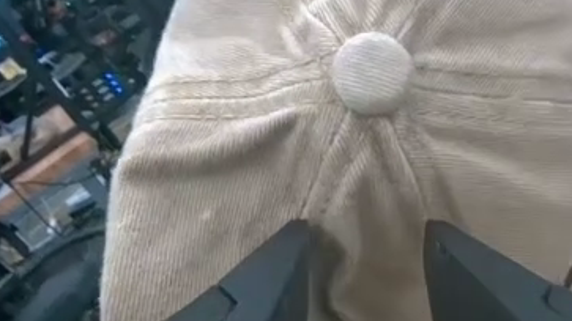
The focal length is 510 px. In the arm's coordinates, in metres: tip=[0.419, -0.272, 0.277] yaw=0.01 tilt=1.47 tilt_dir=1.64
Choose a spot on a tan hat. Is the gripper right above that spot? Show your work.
Tan hat: pixel (394, 88)
Spot straight below the gripper: (402, 293)
Error right in the image ≈ 0.020 m
Error up in the image ≈ 0.022 m
Image right, in the arm's axes = (cos(yaw), sin(yaw)) = (cos(0.01), sin(0.01)) = (1.000, 0.010)
Image up, in the arm's axes = (-sin(yaw), cos(yaw)) = (-0.010, 1.000)
Move = error right * image right + error up * image up = 0.020 * (1.000, 0.010) + 0.022 * (-0.010, 1.000) = (0.020, 0.022) m
New position = tip + move = (0.419, -0.272) + (0.020, 0.022) = (0.439, -0.250) m
Distance to move = sqrt(0.020^2 + 0.022^2) = 0.030 m
Lined up (within 0.02 m)? 0.030 >= 0.02, so no
